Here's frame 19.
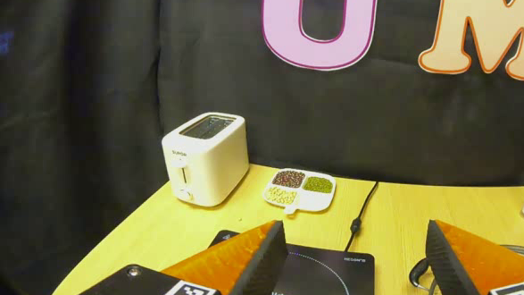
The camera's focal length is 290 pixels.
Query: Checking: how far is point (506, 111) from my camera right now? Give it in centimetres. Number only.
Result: 46.9
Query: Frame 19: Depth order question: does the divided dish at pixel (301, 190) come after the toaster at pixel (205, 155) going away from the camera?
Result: yes
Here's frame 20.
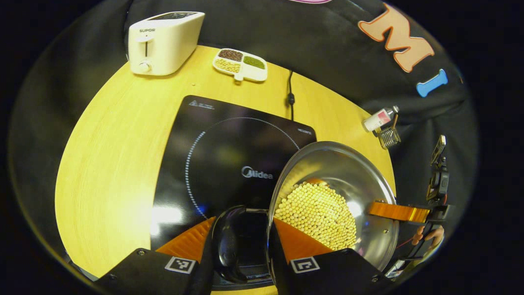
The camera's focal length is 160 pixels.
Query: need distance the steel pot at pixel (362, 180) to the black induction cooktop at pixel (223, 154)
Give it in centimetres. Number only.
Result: 23.8
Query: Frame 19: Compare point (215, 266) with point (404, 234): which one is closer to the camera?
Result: point (215, 266)
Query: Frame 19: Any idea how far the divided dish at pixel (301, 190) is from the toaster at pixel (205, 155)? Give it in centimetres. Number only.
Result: 24.5
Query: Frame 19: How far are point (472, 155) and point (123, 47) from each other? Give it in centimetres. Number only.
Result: 94.4
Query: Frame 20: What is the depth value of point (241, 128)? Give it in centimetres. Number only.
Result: 24.2
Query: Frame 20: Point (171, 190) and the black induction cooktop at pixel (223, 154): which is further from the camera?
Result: black induction cooktop at pixel (223, 154)
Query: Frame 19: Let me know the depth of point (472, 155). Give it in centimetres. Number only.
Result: 55.4
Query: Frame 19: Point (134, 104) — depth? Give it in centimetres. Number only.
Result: 73.5
